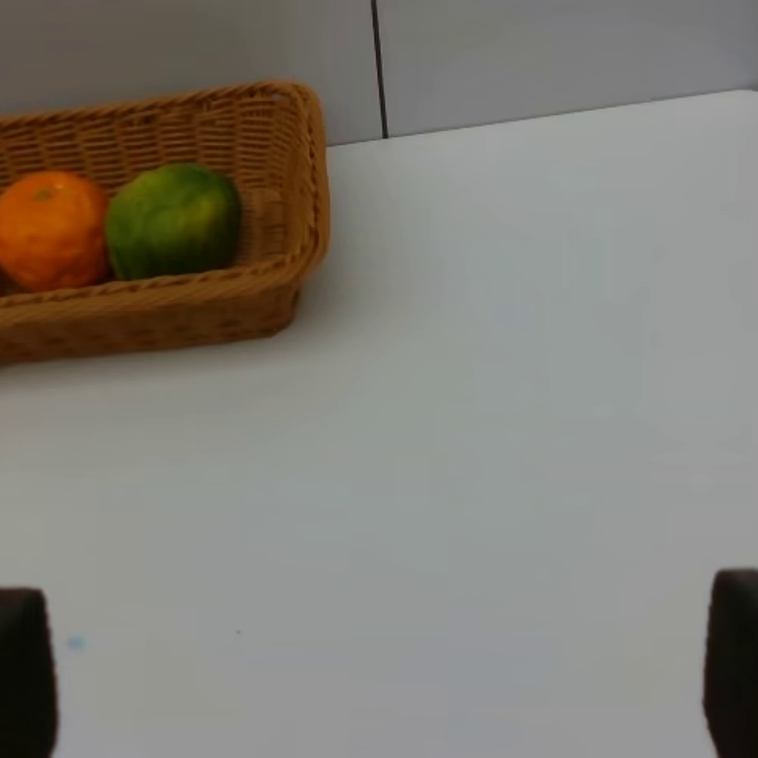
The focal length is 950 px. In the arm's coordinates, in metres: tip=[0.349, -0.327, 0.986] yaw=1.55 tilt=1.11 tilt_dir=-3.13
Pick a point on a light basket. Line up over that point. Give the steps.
Light basket: at (79, 326)
Spot straight below the gripper: below the picture
Error right in the picture ~ -0.163 m
Error up in the picture ~ 0.304 m
Picture right, in the arm's axes = (cos(yaw), sin(yaw)) = (cos(1.55), sin(1.55)) = (0.021, 1.000)
Picture up, in the arm's axes = (-sin(yaw), cos(yaw)) = (-1.000, 0.021)
Move = error right * picture right + error up * picture up = -0.163 * (0.021, 1.000) + 0.304 * (-1.000, 0.021) = (-0.307, -0.157) m
Target = tip + move = (0.349, -0.327) + (-0.307, -0.157) = (0.042, -0.484) m
Distance to move = sqrt((-0.307)**2 + (-0.157)**2) = 0.345 m
Lined up before moving (within 0.02 m)? 0.345 >= 0.02, so no
